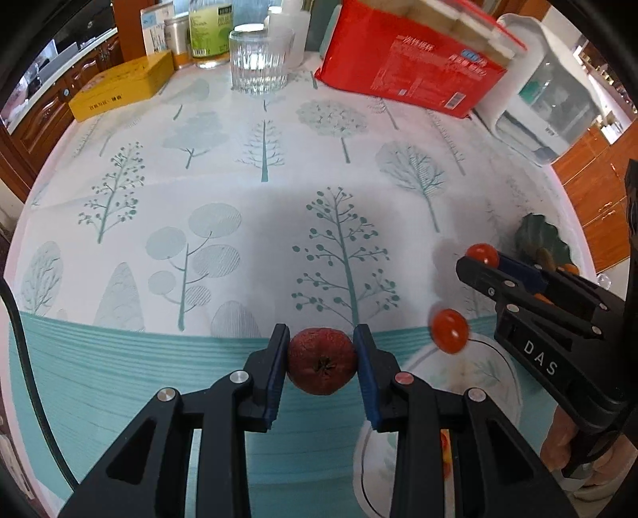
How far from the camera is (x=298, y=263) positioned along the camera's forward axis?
0.600 feet

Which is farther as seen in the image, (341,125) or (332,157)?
(341,125)

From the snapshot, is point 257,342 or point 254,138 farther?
point 254,138

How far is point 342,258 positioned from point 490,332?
16.8 cm

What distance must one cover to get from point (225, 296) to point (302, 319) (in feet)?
0.188

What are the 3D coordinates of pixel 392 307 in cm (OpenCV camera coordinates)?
(5.8, 2.9, 18.4)

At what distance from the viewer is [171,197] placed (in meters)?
0.182

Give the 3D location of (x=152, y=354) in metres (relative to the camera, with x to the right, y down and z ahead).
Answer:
(-0.119, 0.060, 0.140)

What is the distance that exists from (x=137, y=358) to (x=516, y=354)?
0.227 m

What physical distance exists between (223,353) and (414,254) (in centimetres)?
17.4

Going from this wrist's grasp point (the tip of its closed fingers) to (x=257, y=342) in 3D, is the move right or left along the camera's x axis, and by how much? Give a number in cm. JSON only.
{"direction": "left", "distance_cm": 4.0}

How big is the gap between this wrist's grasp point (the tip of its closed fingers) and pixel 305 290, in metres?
0.051

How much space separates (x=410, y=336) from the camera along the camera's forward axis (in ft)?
0.586

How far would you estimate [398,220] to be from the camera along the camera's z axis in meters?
0.213

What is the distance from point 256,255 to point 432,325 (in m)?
0.146

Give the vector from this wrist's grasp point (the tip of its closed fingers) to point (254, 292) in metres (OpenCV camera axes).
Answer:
(-0.045, -0.019, 0.039)

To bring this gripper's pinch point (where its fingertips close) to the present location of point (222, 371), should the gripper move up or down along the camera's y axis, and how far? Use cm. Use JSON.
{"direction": "down", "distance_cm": 3.4}

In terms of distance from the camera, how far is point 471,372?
0.176 m

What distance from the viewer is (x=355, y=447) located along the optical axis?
0.469 feet

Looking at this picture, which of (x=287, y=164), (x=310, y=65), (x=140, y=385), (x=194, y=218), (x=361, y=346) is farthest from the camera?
(x=310, y=65)

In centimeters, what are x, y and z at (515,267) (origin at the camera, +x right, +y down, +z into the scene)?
(14.2, -0.2, 13.4)

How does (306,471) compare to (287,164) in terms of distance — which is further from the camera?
(287,164)

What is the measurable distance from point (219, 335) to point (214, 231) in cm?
8.1

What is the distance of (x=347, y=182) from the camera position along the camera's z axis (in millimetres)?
217

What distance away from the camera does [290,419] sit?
0.474 ft

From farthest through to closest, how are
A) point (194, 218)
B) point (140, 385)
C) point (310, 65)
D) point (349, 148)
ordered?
point (310, 65) > point (349, 148) > point (194, 218) > point (140, 385)

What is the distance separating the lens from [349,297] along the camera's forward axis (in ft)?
0.594
